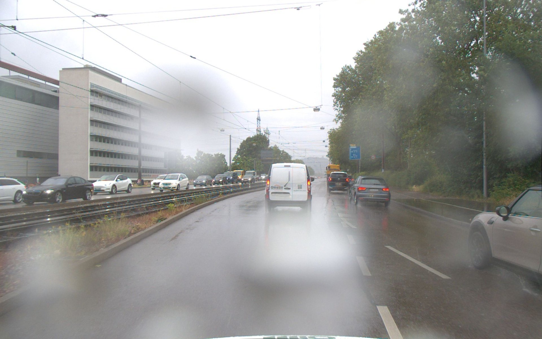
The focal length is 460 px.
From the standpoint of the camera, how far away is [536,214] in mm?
6467

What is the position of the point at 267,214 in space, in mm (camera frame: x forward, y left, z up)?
(15853, 280, -1585)

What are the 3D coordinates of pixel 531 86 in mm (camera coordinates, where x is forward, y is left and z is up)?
(19869, -11179, 3328)

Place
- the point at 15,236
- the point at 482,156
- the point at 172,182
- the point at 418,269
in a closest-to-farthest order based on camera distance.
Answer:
the point at 418,269
the point at 15,236
the point at 482,156
the point at 172,182

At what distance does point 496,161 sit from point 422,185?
56.7 ft

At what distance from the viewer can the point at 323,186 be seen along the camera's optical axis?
1330 inches

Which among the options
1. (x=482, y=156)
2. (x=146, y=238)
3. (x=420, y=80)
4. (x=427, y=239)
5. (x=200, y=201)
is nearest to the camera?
(x=146, y=238)

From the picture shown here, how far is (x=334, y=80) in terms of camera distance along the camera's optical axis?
57576mm

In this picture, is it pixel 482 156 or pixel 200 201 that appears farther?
pixel 482 156

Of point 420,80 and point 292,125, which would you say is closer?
point 292,125

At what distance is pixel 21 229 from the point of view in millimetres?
14216

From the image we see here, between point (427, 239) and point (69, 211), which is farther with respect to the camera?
point (69, 211)

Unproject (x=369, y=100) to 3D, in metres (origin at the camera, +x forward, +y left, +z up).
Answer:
(54.36, -11.22, 7.49)

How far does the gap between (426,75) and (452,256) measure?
22.2 metres

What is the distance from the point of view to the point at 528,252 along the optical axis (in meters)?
6.21

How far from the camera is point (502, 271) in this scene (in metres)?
6.73

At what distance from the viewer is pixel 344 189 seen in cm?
3400

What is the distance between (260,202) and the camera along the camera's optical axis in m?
16.2

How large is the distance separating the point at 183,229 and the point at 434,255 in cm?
620

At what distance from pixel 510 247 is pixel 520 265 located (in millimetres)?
315

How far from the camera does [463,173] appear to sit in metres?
27.1

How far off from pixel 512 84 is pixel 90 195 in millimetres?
23534

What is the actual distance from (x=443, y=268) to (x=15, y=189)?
2609cm
